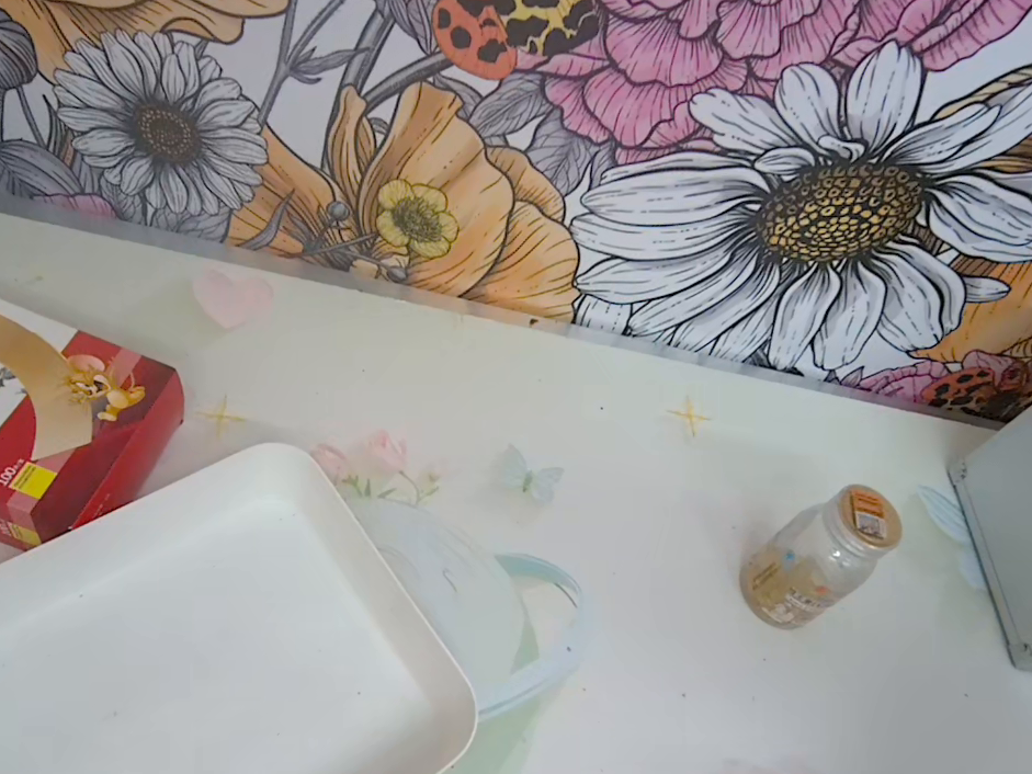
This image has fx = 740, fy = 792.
The jar, length end to end (millimetres)?
Answer: approximately 101 mm
between the bandage box seen at [1, 422] and the jar which is further from camera
Answer: the jar
